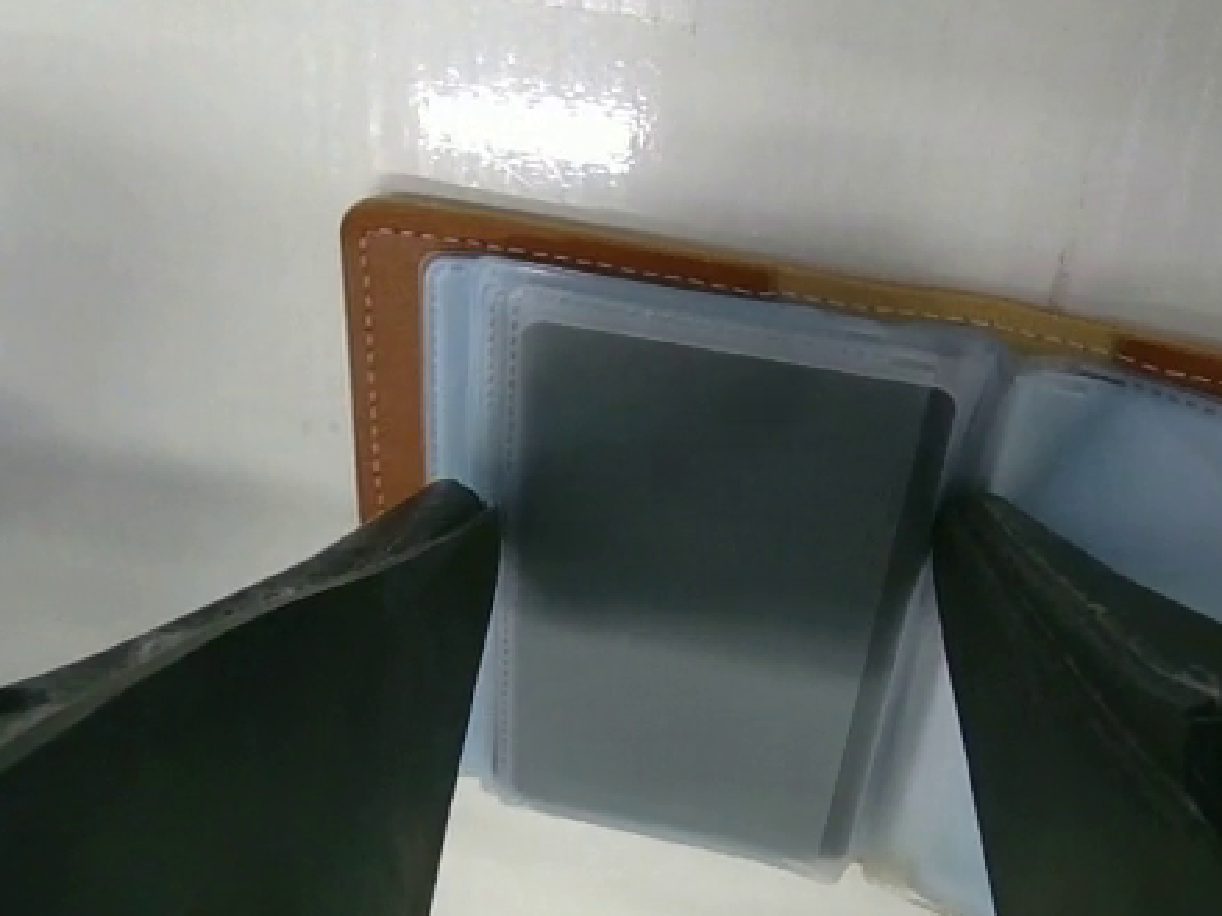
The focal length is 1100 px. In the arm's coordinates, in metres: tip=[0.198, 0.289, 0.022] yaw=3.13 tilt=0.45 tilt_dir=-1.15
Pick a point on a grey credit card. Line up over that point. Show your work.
Grey credit card: pixel (686, 636)
Where the gripper would land: (715, 515)
Gap right in the picture ≈ -0.003 m
Gap up in the picture ≈ -0.018 m
Picture right, in the arm's axes = (cos(yaw), sin(yaw)) = (cos(3.13), sin(3.13)) = (-1.000, 0.012)
Picture up, in the arm's axes = (-sin(yaw), cos(yaw)) = (-0.012, -1.000)
Move = gap right · picture right + gap up · picture up = -0.003 · (-1.000, 0.012) + (-0.018) · (-0.012, -1.000) = (0.003, 0.018) m
New position = tip + move = (0.198, 0.289) + (0.003, 0.018) = (0.201, 0.307) m
Length of the move = √(0.003² + 0.018²) = 0.018 m
Lined up before the move (within 0.02 m)? 0.018 < 0.02, so yes
